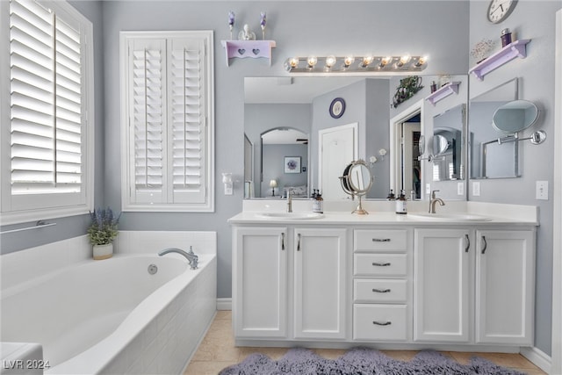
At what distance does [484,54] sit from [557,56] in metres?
0.62

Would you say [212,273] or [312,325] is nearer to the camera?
[312,325]

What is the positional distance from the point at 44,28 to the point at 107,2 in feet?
2.76

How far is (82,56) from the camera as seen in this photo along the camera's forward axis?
83.4 inches

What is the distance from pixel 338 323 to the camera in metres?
1.76

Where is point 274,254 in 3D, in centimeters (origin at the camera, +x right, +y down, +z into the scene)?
(-4, 43, 178)

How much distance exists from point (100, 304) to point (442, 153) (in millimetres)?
2886

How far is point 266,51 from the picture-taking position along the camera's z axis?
2309mm

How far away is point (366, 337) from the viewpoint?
1753 mm

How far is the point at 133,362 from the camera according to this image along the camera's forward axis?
107 centimetres

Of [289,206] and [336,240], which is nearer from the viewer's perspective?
[336,240]

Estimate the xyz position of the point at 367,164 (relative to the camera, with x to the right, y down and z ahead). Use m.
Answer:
(0.72, -0.19, 2.29)

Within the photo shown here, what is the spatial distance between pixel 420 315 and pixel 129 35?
3109 millimetres

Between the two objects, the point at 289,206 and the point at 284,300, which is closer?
the point at 284,300

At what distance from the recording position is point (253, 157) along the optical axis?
236cm

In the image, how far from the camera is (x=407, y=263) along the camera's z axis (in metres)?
1.74

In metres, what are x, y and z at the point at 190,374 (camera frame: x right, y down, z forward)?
(-0.52, 1.08, 1.58)

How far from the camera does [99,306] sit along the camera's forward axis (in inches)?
75.8

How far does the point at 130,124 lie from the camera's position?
7.76ft

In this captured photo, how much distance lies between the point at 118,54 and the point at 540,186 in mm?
3270

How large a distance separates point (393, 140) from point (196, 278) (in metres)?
1.87
